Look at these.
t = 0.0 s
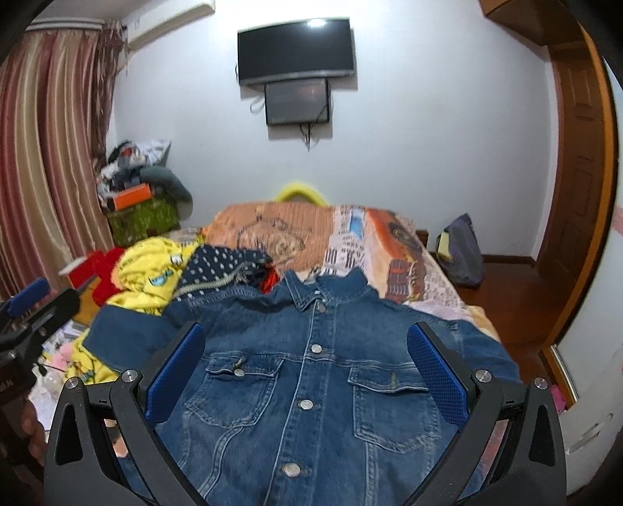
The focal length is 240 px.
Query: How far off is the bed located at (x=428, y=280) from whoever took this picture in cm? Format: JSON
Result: {"answer_cm": 59.6}
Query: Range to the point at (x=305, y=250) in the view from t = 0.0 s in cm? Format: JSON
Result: {"answer_cm": 72.8}
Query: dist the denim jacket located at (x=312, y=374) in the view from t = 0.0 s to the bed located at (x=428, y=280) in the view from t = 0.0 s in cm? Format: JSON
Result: {"answer_cm": 44.9}
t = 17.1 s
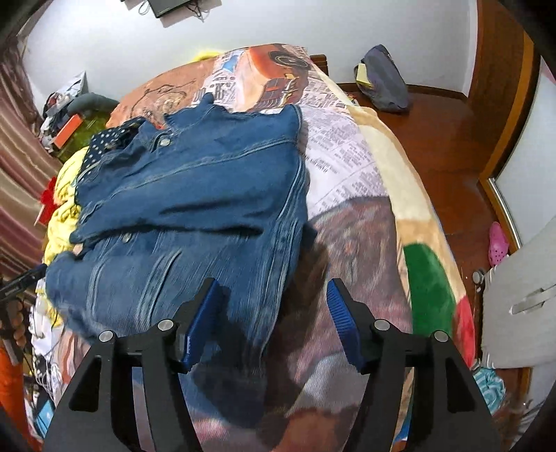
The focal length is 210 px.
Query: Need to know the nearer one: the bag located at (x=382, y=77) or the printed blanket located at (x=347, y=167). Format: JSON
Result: {"answer": "printed blanket"}
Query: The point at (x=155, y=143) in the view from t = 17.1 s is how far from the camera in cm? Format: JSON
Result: {"answer_cm": 34.2}
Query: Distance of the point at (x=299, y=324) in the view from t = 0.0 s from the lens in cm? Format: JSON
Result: {"answer_cm": 41.5}
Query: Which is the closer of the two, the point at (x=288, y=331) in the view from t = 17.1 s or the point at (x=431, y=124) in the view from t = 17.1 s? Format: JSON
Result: {"answer": "point at (x=288, y=331) in the view from t = 17.1 s"}
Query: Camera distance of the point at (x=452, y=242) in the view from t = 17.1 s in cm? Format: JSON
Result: {"answer_cm": 63.1}
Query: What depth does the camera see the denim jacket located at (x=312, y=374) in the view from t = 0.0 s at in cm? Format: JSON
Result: {"answer_cm": 31.0}
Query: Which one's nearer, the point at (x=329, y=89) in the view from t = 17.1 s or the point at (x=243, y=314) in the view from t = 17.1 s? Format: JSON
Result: {"answer": "point at (x=243, y=314) in the view from t = 17.1 s"}
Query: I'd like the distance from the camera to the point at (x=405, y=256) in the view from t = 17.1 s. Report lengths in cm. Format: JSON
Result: {"answer_cm": 17.1}
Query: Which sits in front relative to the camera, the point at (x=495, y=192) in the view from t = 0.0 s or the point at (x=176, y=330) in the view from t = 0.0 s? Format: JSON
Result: {"answer": "point at (x=176, y=330) in the view from t = 0.0 s"}
